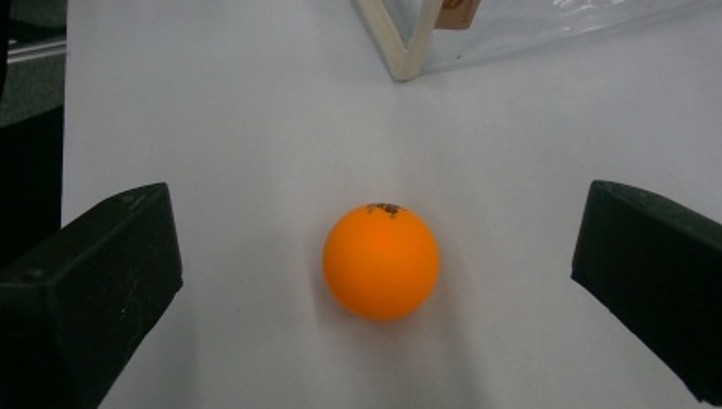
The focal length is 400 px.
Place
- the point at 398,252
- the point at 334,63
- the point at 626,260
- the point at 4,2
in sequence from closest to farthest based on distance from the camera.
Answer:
the point at 626,260 < the point at 398,252 < the point at 334,63 < the point at 4,2

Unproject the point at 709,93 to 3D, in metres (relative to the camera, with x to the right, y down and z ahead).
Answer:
(0.167, -0.053, 0.197)

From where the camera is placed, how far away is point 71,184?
0.569 ft

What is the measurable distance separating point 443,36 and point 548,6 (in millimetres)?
61

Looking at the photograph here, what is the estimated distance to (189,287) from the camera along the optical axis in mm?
156

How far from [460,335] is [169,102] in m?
0.167

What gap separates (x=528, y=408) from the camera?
142mm

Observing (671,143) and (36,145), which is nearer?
(671,143)

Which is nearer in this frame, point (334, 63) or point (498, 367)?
point (498, 367)

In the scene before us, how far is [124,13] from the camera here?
0.702 ft

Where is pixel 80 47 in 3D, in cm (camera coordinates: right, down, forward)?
(-14.7, -8.3, 20.5)

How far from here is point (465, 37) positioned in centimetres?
20.9

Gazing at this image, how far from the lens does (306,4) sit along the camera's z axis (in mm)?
218

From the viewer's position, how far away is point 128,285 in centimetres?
6.9

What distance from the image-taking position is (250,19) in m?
0.213

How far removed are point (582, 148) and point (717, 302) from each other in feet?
0.444

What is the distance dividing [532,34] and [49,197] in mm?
341

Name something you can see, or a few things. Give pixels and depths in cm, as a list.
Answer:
- orange ball [382, 261]: 12.8 cm
